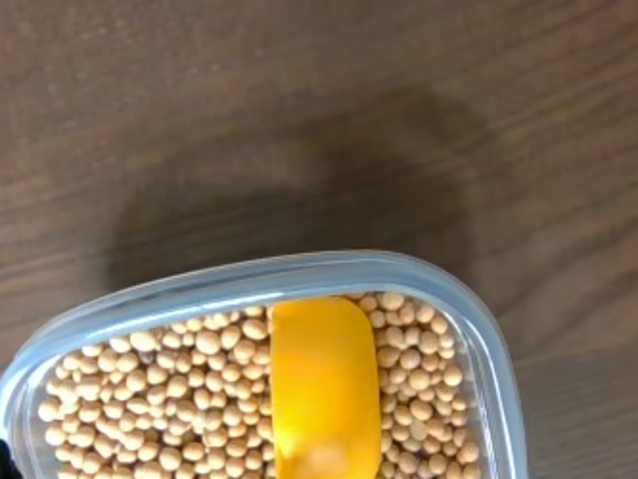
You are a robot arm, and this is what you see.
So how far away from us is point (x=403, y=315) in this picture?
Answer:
7.7 inches
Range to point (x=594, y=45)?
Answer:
9.4 inches
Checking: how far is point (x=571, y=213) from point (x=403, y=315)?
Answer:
3.8 inches
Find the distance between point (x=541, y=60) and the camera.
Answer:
9.4 inches
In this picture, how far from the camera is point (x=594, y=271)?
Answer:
9.9 inches
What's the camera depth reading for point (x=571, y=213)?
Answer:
9.8 inches
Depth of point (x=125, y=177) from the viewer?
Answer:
9.8 inches
